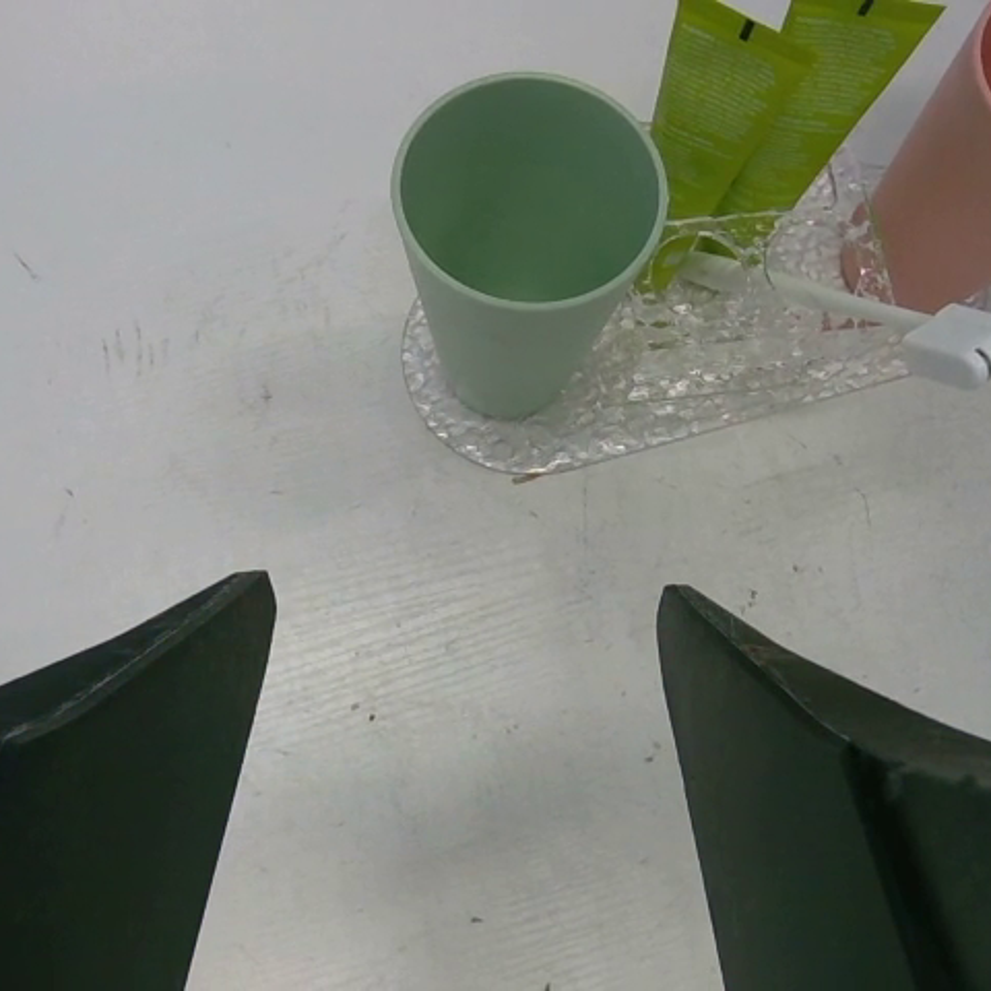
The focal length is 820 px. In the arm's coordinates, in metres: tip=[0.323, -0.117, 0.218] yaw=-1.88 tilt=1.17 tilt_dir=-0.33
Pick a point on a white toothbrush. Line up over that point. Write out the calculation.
White toothbrush: at (963, 345)
Spot straight below the gripper: (455, 678)
Error right in the image ≈ 0.143 m
Error up in the image ≈ 0.085 m
Image right, in the arm's axes = (cos(yaw), sin(yaw)) = (cos(-1.88), sin(-1.88)) = (-0.304, -0.953)
Image up, in the arm's axes = (-sin(yaw), cos(yaw)) = (0.953, -0.304)
Move = error right * image right + error up * image up = 0.143 * (-0.304, -0.953) + 0.085 * (0.953, -0.304) = (0.038, -0.162) m
Target = tip + move = (0.323, -0.117) + (0.038, -0.162) = (0.361, -0.279) m
Distance to move = sqrt(0.038^2 + (-0.162)^2) = 0.166 m
Lined up before moving (within 0.02 m)? 0.166 >= 0.02, so no
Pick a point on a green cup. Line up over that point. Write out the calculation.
Green cup: at (527, 180)
Spot straight below the gripper: (455, 678)
Error right in the image ≈ 0.021 m
Error up in the image ≈ 0.177 m
Image right, in the arm's axes = (cos(yaw), sin(yaw)) = (cos(-1.88), sin(-1.88)) = (-0.304, -0.953)
Image up, in the arm's axes = (-sin(yaw), cos(yaw)) = (0.953, -0.304)
Move = error right * image right + error up * image up = 0.021 * (-0.304, -0.953) + 0.177 * (0.953, -0.304) = (0.162, -0.074) m
Target = tip + move = (0.323, -0.117) + (0.162, -0.074) = (0.485, -0.191) m
Distance to move = sqrt(0.162^2 + (-0.074)^2) = 0.178 m
Lined up before moving (within 0.02 m)? 0.178 >= 0.02, so no
